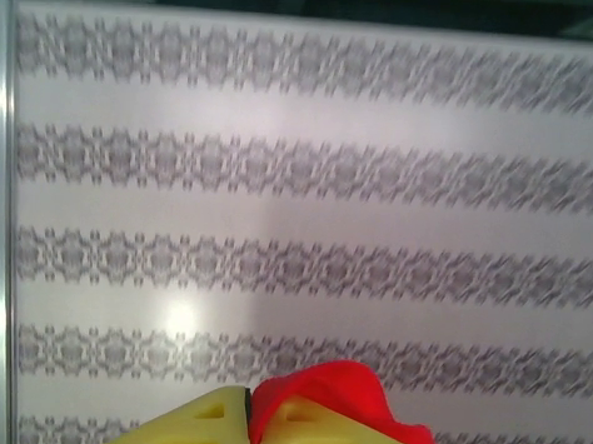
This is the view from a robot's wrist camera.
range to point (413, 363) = 71 cm
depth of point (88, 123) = 62 cm
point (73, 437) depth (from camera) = 66 cm
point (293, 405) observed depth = 8 cm
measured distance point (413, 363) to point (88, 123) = 55 cm
